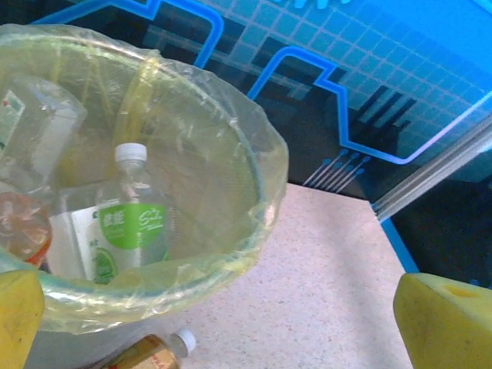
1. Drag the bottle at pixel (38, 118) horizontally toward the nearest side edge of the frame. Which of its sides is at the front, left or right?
Left
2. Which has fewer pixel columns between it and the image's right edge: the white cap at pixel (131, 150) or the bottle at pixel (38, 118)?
The white cap
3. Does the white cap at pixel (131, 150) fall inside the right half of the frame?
No
